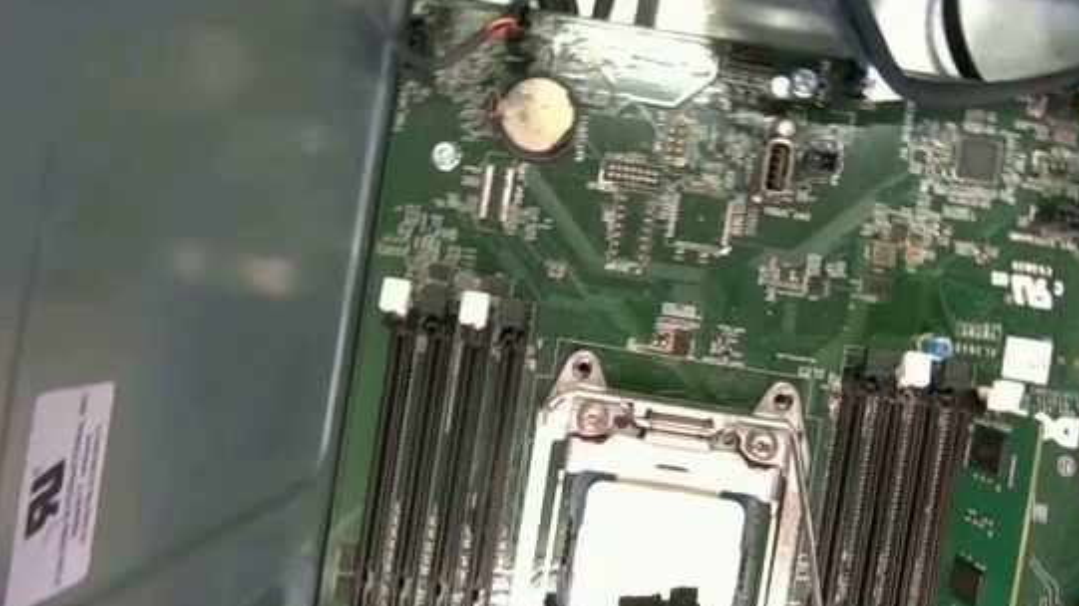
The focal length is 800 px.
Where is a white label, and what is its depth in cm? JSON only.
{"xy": [50, 559], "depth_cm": 10.8}
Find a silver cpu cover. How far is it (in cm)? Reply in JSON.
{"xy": [653, 495], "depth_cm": 21.0}
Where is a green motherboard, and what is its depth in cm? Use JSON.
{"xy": [976, 300], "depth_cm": 21.9}
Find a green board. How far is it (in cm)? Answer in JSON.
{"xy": [914, 230], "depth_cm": 21.9}
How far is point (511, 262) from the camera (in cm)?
21.9
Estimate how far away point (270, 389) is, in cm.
17.2
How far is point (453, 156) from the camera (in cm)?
21.7
